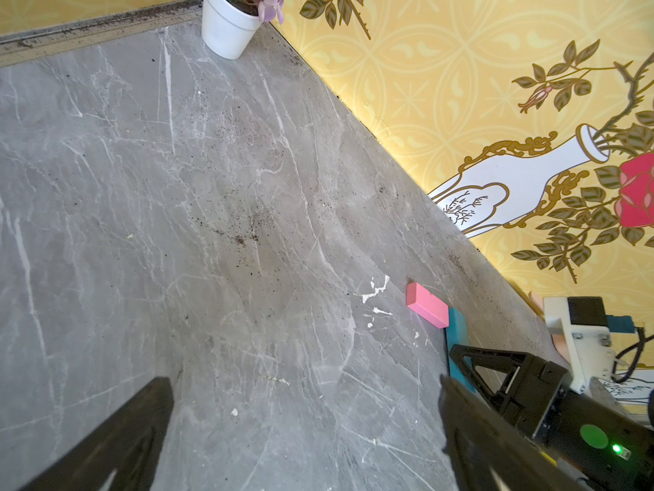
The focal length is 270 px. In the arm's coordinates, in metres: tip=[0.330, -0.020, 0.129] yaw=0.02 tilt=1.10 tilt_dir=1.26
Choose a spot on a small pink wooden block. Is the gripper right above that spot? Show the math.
Small pink wooden block: pixel (427, 305)
Spot straight below the gripper: (202, 402)
Gap right in the picture ≈ 0.246 m
Gap up in the picture ≈ 0.099 m
Picture right, in the arm's axes = (cos(yaw), sin(yaw)) = (cos(0.02), sin(0.02)) = (1.000, 0.020)
Picture up, in the arm's axes = (-sin(yaw), cos(yaw)) = (-0.020, 1.000)
Move = gap right × picture right + gap up × picture up = 0.246 × (1.000, 0.020) + 0.099 × (-0.020, 1.000) = (0.244, 0.104) m
Target = tip + move = (0.330, -0.020) + (0.244, 0.104) = (0.574, 0.084) m
Length of the move = √(0.244² + 0.104²) = 0.265 m
Lined up (within 0.02 m)? 0.265 ≥ 0.02, so no
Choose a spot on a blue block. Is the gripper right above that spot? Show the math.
Blue block: pixel (457, 336)
Spot straight below the gripper: (202, 402)
Gap right in the picture ≈ 0.291 m
Gap up in the picture ≈ 0.069 m
Picture right, in the arm's axes = (cos(yaw), sin(yaw)) = (cos(0.02), sin(0.02)) = (1.000, 0.020)
Picture up, in the arm's axes = (-sin(yaw), cos(yaw)) = (-0.020, 1.000)
Move = gap right × picture right + gap up × picture up = 0.291 × (1.000, 0.020) + 0.069 × (-0.020, 1.000) = (0.290, 0.075) m
Target = tip + move = (0.330, -0.020) + (0.290, 0.075) = (0.620, 0.055) m
Length of the move = √(0.290² + 0.075²) = 0.300 m
Lined up (within 0.02 m)? 0.300 ≥ 0.02, so no
